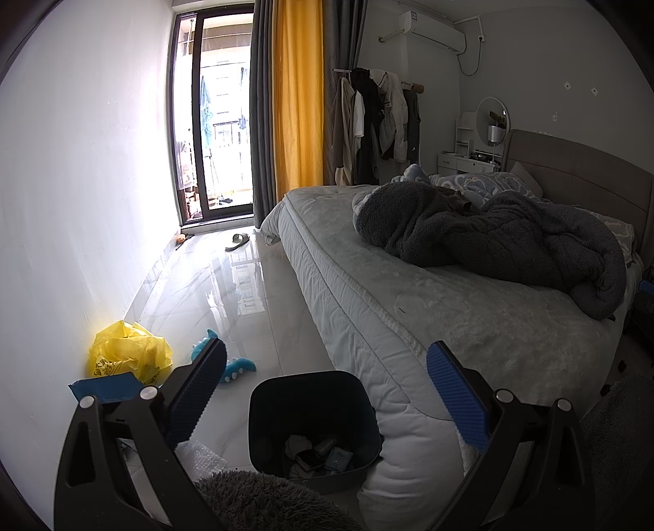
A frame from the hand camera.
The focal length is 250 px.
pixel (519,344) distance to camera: 287 mm.
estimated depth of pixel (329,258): 633 mm.
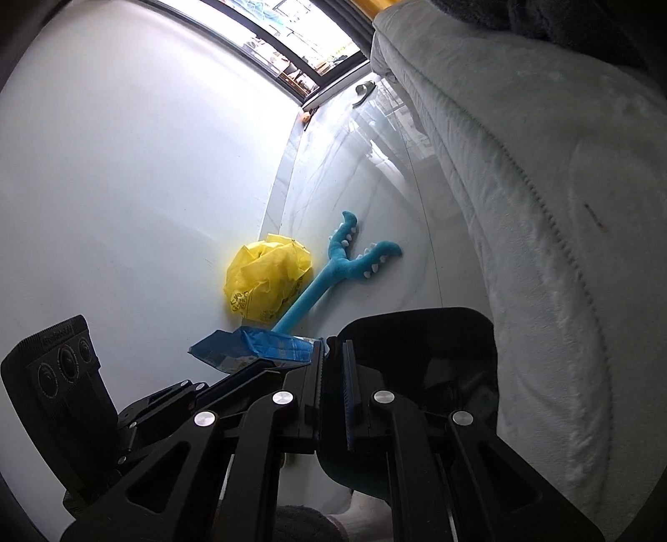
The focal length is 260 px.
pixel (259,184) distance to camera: 1161 mm.
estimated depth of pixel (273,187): 1219 mm.
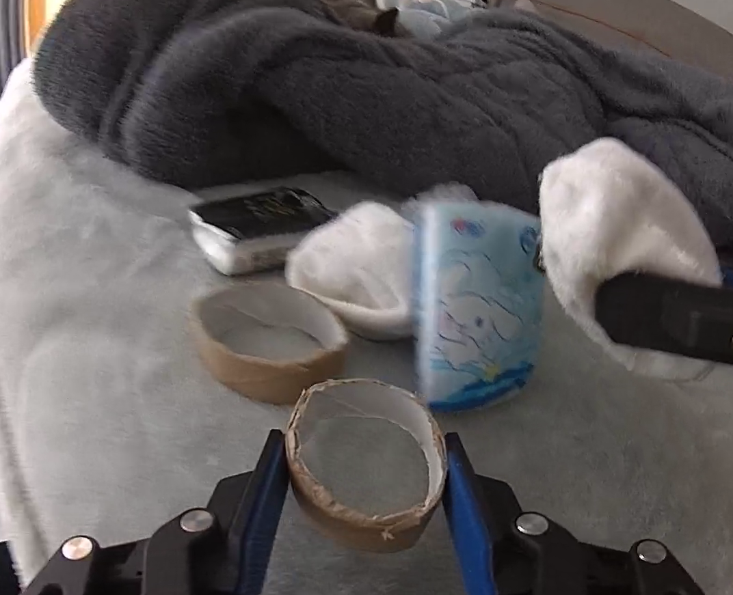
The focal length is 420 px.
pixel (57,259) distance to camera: 182 mm.
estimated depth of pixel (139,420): 126 mm.
